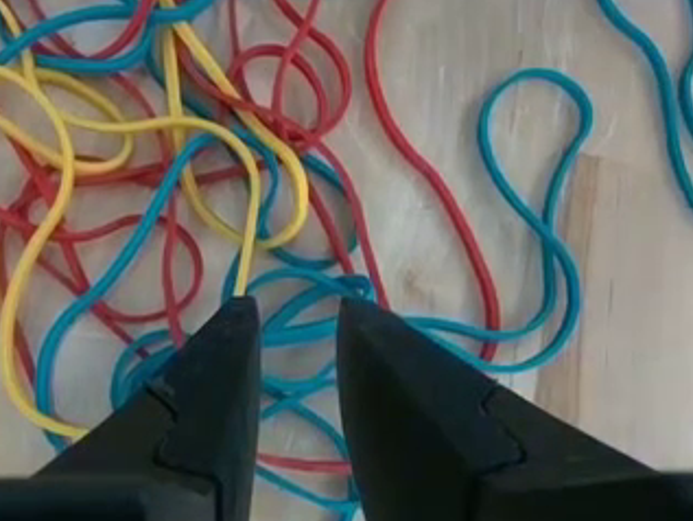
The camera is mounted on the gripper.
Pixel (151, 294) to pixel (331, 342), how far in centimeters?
Somewhere around 4.3 cm.
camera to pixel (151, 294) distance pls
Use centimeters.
Its depth is about 15.9 cm.
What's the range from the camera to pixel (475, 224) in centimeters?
18.5 cm from the camera.
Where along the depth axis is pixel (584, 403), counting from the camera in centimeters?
Estimated at 18.2 cm.
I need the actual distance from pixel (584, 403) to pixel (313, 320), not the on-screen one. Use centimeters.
It comes to 7.2 cm.
